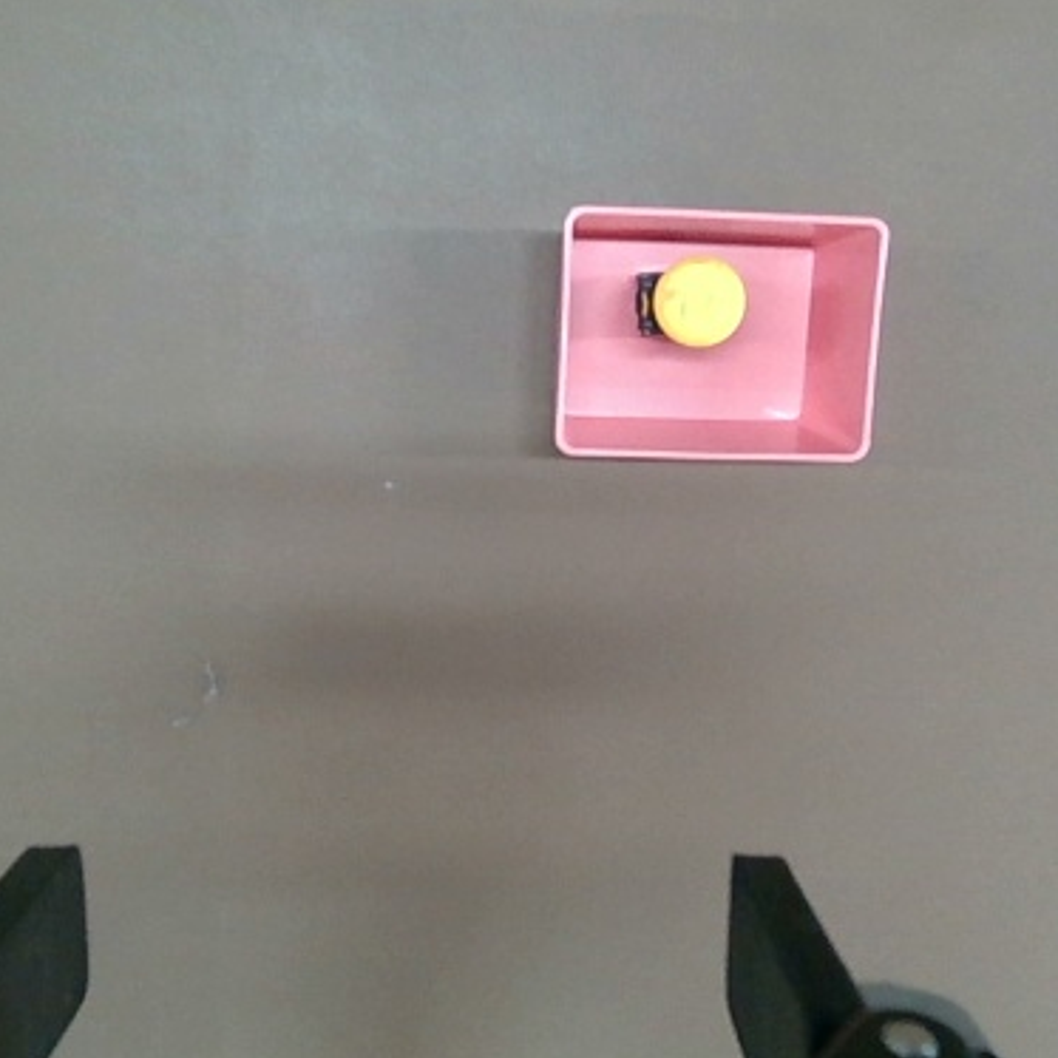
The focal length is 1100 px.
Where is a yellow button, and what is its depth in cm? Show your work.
Pixel: (699, 296)
Endpoints: (653, 302), (744, 302)
Apparent size = 744 - 653 = 91 px
Physical size ≈ 3.9 cm
Depth = focal length × physical size / apparent size = 1100 × 3.9 / 91 = 47.1 cm
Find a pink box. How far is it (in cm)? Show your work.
Pixel: (781, 392)
Endpoints: (559, 330), (877, 342)
Apparent size = √((877 - 559)² + (342 - 330)²) = 318 px
Physical size ≈ 15.0 cm
Depth = focal length × physical size / apparent size = 1100 × 15.0 / 318 = 51.9 cm
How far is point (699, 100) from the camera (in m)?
0.54
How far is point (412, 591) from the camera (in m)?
0.57
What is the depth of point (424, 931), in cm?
60.7
